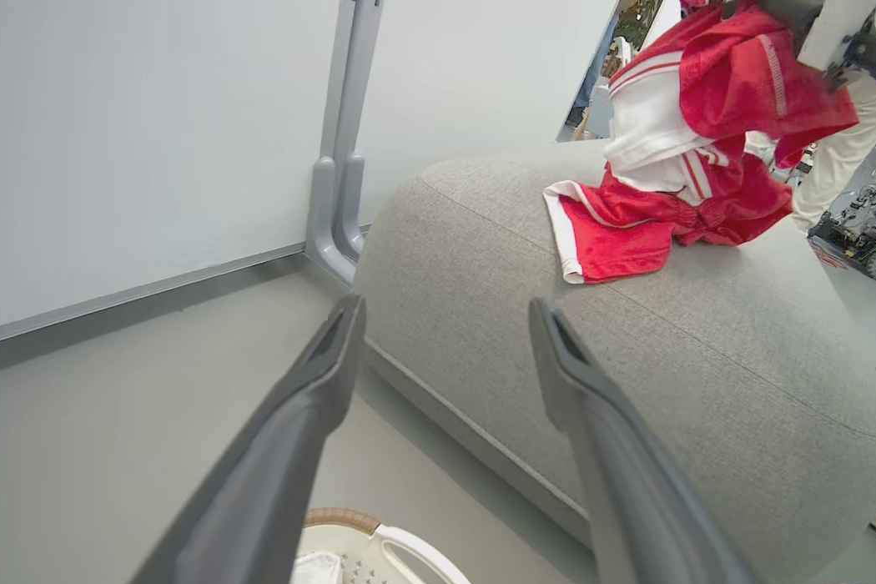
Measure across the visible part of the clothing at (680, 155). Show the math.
Physical size ≈ 22.1 cm
Endpoints: (615, 74), (749, 240)
Size in pixels = √((749 - 615)² + (240 - 74)²) = 213 px
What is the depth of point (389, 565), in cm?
31.2
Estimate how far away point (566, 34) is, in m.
1.085
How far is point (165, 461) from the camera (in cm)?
43.3
